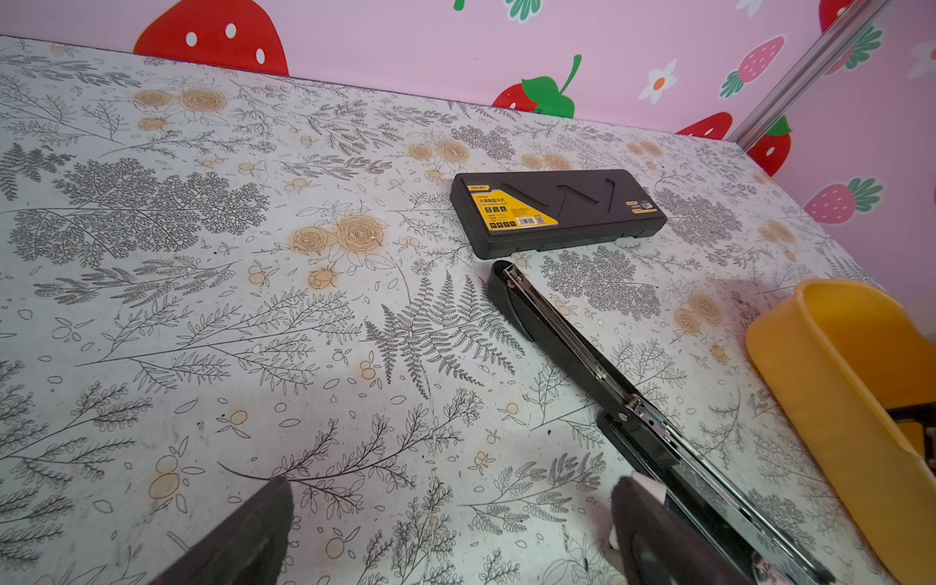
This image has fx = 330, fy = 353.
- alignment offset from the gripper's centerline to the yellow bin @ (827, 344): right by 300 mm and down by 54 mm
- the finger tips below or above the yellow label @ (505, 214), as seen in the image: below
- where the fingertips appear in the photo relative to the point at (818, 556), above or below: above
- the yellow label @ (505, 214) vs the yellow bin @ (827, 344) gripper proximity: the yellow label
